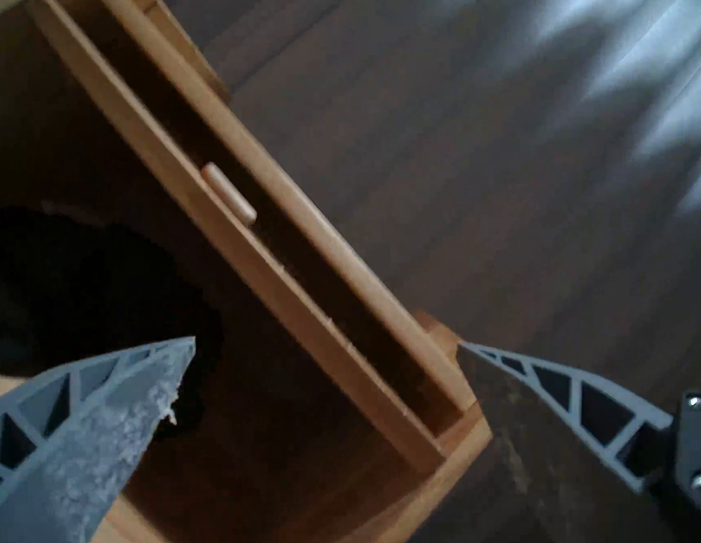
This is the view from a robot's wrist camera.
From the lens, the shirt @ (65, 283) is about 8.7 inches away.
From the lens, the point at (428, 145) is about 42.5 inches away.
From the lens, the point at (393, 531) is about 7.6 inches away.
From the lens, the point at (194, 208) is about 7.6 inches away.
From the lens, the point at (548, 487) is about 2.9 inches away.
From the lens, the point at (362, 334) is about 9.1 inches away.
